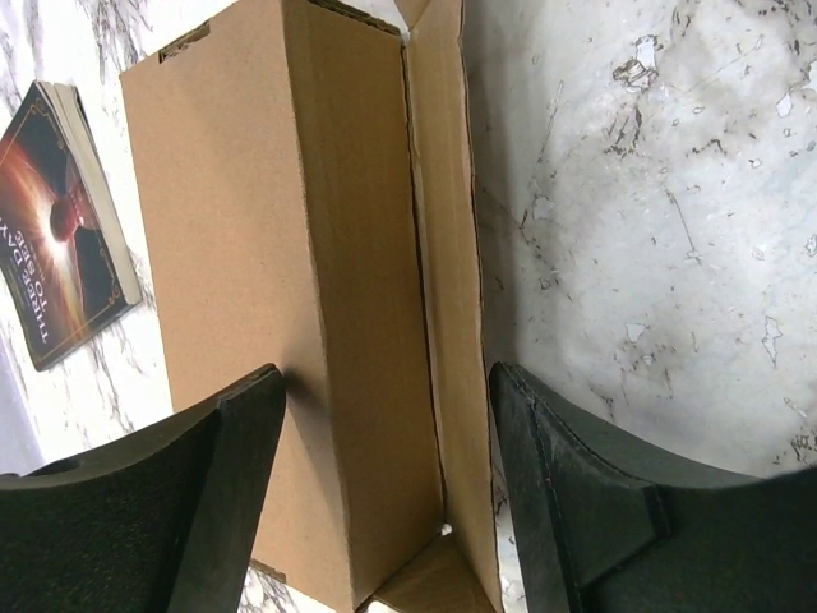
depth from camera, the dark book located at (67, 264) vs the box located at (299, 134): farther
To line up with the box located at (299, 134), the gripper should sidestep left.
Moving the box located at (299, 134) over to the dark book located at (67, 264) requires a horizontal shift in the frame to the left.
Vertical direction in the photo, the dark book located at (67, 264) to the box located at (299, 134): up.
